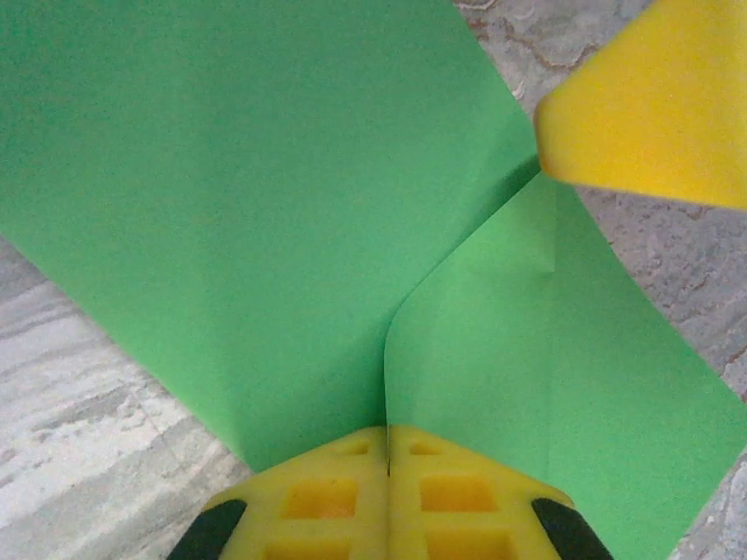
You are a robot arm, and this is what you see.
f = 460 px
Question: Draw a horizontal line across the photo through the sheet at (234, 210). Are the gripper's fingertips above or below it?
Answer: In the photo, the gripper's fingertips are below the sheet at (234, 210).

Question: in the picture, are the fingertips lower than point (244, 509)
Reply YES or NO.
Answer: NO.

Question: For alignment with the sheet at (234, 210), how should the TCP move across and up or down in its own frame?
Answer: Go 2.8 cm to the left and 4.7 cm up.

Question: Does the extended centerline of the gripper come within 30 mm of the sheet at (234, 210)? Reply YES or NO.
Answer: NO

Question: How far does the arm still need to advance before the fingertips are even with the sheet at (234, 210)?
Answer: 1.3 cm from the fingertips.

